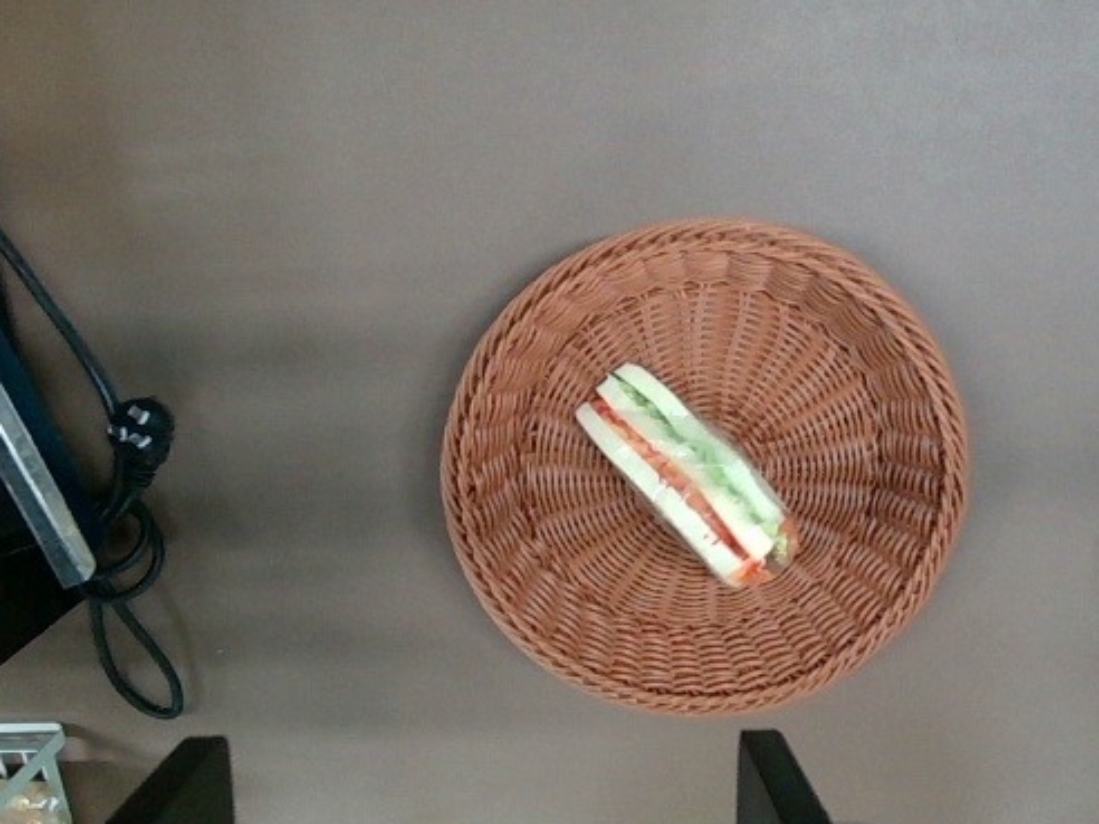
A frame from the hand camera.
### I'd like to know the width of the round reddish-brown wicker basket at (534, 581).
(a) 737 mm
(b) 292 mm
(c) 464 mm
(b)

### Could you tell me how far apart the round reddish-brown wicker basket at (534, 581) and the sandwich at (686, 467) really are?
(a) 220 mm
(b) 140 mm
(b)

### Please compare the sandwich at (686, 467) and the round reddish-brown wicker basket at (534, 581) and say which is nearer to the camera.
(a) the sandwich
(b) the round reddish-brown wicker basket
(a)

